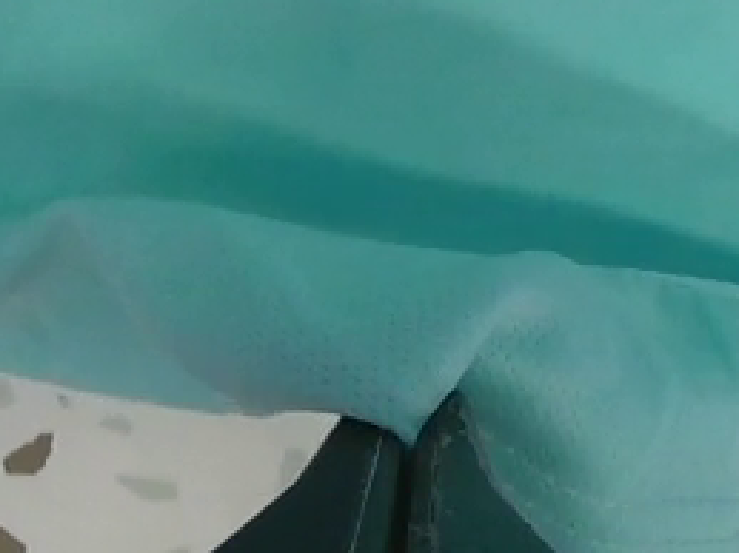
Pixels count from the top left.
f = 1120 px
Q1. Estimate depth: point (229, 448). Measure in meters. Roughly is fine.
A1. Approx. 0.27 m.

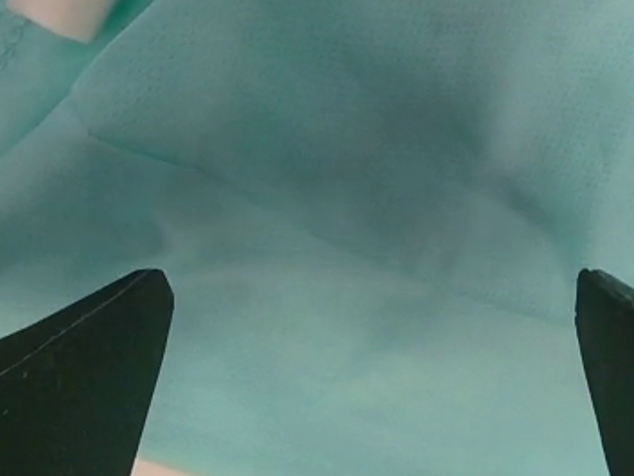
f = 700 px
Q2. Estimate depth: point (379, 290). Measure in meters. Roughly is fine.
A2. Approx. 0.18 m.

